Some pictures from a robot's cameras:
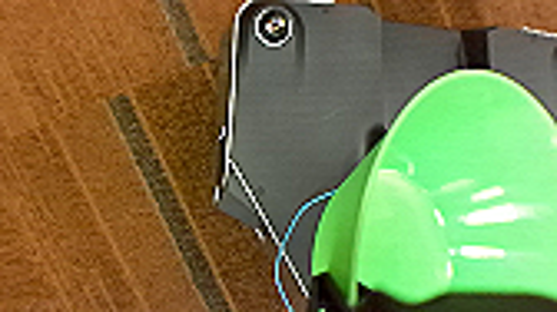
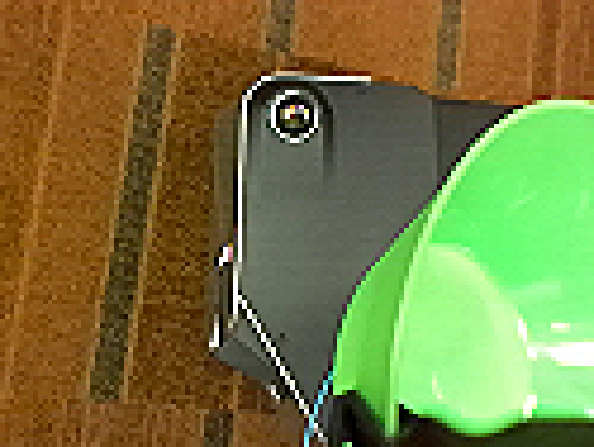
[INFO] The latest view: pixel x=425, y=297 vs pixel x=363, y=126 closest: Pixel x=425, y=297.
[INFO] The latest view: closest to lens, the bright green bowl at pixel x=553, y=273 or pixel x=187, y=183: The bright green bowl at pixel x=553, y=273.
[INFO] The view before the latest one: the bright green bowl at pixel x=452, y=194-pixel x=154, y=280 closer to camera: The bright green bowl at pixel x=452, y=194.
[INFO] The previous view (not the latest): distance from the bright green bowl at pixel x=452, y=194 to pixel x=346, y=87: 27.0 cm.
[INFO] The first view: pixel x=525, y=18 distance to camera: 84.3 cm.
